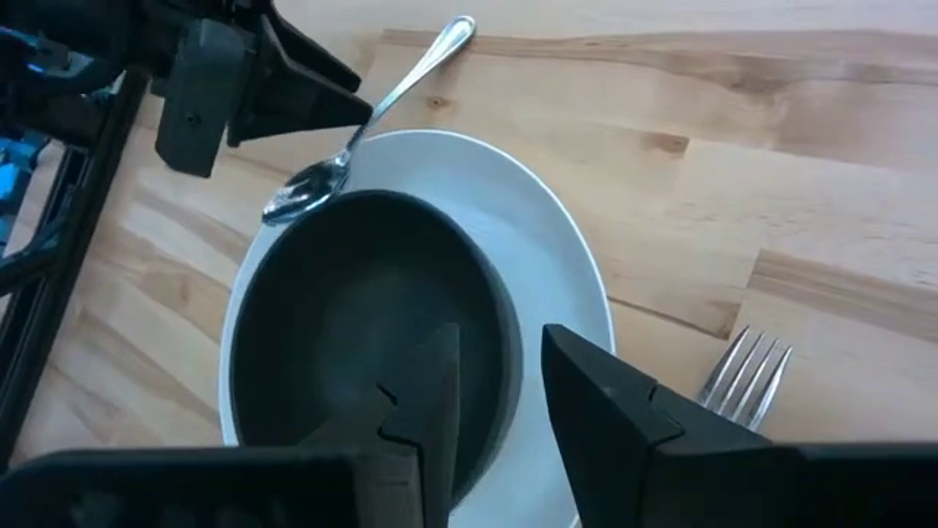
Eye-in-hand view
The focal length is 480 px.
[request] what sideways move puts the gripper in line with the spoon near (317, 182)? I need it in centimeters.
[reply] 10.2 cm to the left
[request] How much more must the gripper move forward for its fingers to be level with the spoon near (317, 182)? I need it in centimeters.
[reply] 19.5 cm
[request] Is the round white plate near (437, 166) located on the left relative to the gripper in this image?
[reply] yes
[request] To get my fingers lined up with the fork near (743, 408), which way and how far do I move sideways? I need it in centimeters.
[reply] 10.7 cm to the right
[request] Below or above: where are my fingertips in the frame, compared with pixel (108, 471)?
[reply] above
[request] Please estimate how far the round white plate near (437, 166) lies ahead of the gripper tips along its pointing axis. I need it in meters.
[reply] 0.186 m
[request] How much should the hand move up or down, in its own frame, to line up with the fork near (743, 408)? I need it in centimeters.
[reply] 7.2 cm down
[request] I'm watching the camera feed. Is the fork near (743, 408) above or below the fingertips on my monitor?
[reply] below
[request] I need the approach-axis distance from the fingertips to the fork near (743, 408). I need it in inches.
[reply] 2.8 in
